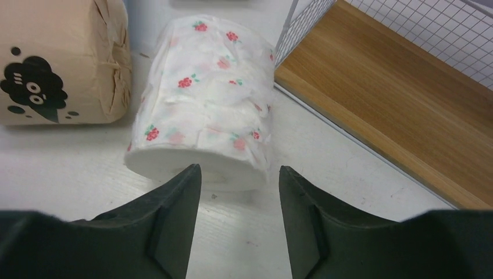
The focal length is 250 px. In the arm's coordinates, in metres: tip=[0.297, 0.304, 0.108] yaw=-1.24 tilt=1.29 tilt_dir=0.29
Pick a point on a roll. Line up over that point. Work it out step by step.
Roll: at (202, 123)
Where the gripper would land: (227, 201)
Offset right in the image: about -0.024 m
Offset up in the image: about 0.029 m
Image right, in the arm's axes = (cos(yaw), sin(yaw)) = (cos(-1.24), sin(-1.24)) = (0.325, -0.946)
Image up, in the arm's axes = (-sin(yaw), cos(yaw)) = (0.946, 0.325)
Move = offset right * image right + offset up * image up = -0.024 * (0.325, -0.946) + 0.029 * (0.946, 0.325) = (0.020, 0.032) m
Target = tip + move = (0.297, 0.304) + (0.020, 0.032) = (0.317, 0.336) m
Length of the move = sqrt(0.020^2 + 0.032^2) = 0.038 m
Lined up before moving (within 0.02 m)? 0.038 >= 0.02, so no
